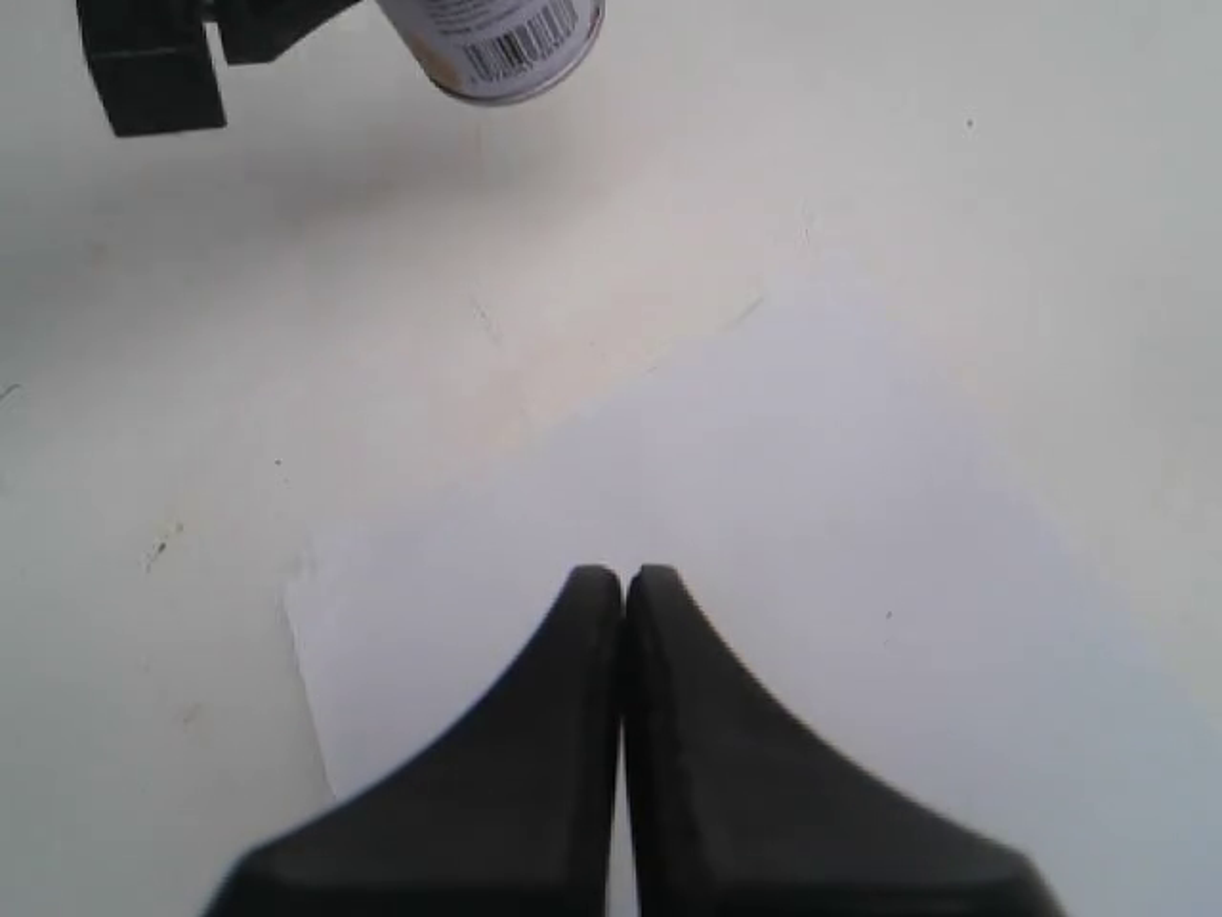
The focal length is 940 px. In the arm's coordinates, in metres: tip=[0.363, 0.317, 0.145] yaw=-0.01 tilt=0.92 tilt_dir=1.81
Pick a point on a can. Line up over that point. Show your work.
Can: at (489, 52)
Where the gripper would land: (784, 833)
Error right in the image ≈ -0.052 m
Error up in the image ≈ 0.193 m
Image right, in the arm's axes = (cos(yaw), sin(yaw)) = (cos(-0.01), sin(-0.01)) = (1.000, -0.010)
Image up, in the arm's axes = (-sin(yaw), cos(yaw)) = (0.010, 1.000)
Move = error right × image right + error up × image up = -0.052 × (1.000, -0.010) + 0.193 × (0.010, 1.000) = (-0.050, 0.194) m
New position = tip + move = (0.363, 0.317) + (-0.050, 0.194) = (0.313, 0.511) m
Length of the move = √((-0.050)² + 0.194²) = 0.200 m
Already lined up (within 0.02 m)? 0.200 ≥ 0.02, so no
